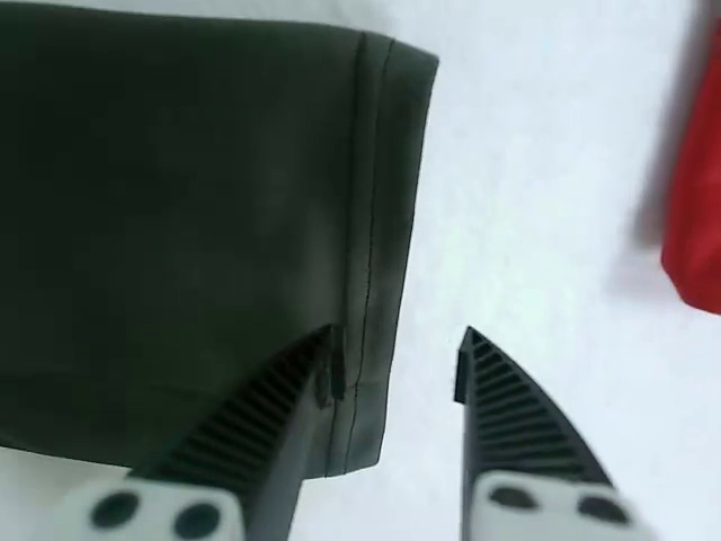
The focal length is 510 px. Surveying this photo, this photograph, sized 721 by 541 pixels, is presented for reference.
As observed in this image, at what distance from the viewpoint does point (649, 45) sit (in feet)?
0.446

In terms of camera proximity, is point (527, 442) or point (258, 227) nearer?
point (527, 442)

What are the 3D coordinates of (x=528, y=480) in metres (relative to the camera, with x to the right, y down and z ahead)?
(0.024, 0.032, 0.079)

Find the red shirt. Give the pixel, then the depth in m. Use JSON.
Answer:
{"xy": [693, 225], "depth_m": 0.142}

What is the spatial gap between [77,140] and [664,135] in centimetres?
16.6

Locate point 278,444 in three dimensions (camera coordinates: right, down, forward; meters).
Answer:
(-0.017, 0.031, 0.091)

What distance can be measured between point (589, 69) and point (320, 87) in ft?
0.241

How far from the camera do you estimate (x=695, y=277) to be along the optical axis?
0.143 m

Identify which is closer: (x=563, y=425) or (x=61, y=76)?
(x=563, y=425)

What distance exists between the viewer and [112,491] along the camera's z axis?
75mm

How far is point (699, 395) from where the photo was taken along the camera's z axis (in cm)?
18.4

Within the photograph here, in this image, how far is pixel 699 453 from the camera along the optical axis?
196 millimetres

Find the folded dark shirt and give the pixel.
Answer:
(169,203)

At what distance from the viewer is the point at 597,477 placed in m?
0.081

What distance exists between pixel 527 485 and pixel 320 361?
0.056m

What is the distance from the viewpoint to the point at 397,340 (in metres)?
0.182

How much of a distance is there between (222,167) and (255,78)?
0.026m

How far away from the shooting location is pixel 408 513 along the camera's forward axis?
0.220 m

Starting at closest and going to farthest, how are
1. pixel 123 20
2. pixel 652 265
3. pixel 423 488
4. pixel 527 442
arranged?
pixel 527 442 → pixel 123 20 → pixel 652 265 → pixel 423 488
